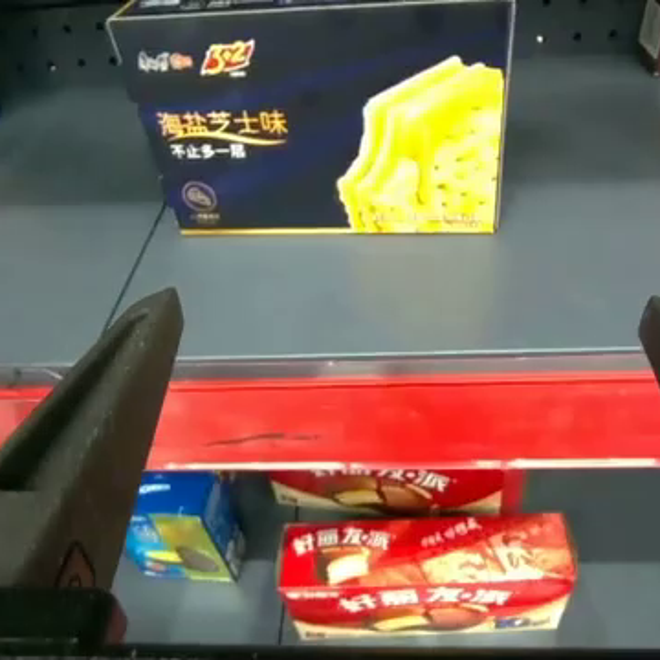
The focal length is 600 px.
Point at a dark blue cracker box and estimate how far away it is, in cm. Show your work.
Location: (321, 103)
Edges: (140, 116), (503, 116)
Size in the image = 503 - 140 = 363 px
Actual size ~ 15.6 cm
Depth = focal length * actual size / size in the image = 600 * 15.6 / 363 = 25.8 cm
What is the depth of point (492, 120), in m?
0.25
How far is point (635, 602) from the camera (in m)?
0.56
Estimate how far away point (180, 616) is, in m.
0.58
